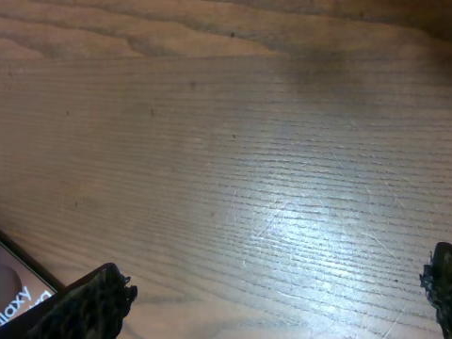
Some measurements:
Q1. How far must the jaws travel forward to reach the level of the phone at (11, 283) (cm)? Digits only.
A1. 15.5

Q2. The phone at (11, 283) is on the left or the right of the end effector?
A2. left

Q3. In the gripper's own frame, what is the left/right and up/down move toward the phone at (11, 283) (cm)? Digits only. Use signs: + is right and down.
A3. (-25.6, 16.1)

